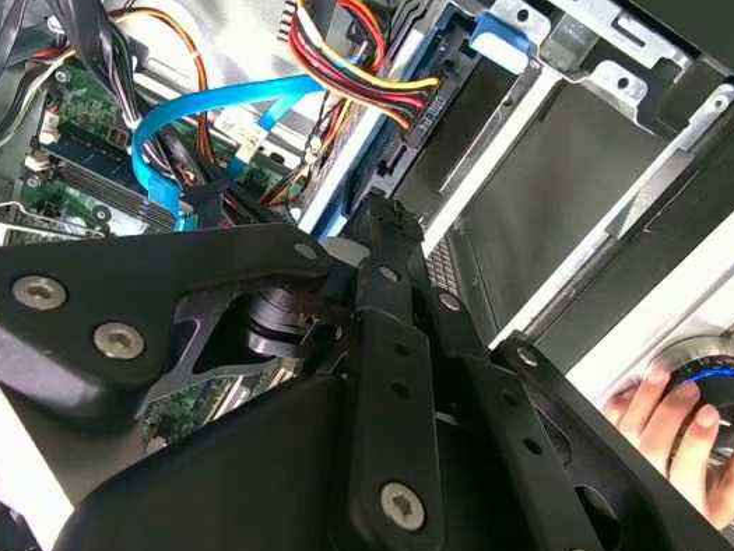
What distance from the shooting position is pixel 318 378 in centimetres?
8.7

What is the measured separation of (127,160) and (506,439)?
295mm

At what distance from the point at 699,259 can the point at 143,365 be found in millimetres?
394

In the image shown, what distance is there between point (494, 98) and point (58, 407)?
145mm

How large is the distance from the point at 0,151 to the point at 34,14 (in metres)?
0.111

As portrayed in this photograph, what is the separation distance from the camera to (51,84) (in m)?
0.295

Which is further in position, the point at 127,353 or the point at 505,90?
the point at 505,90

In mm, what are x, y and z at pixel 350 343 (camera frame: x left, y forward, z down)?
(3, 94, 11)

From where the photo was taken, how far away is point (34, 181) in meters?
0.327

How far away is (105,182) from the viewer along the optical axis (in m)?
0.306

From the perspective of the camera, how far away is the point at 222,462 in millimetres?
65

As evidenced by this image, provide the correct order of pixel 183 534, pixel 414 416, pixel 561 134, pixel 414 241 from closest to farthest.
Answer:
pixel 183 534, pixel 414 416, pixel 414 241, pixel 561 134

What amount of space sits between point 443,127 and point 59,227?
0.885 ft

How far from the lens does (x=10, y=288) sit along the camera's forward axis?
0.067m

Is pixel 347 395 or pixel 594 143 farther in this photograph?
pixel 594 143

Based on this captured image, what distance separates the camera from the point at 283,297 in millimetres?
108

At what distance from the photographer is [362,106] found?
196mm

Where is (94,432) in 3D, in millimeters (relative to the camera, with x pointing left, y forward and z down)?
(33, 66, 19)

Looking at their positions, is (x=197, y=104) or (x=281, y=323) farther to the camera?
(x=197, y=104)

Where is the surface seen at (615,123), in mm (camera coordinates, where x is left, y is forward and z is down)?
(-101, 226, -62)

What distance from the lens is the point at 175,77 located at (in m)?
0.305

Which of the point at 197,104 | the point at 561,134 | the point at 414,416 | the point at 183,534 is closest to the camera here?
the point at 183,534

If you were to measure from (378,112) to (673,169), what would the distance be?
0.089 m
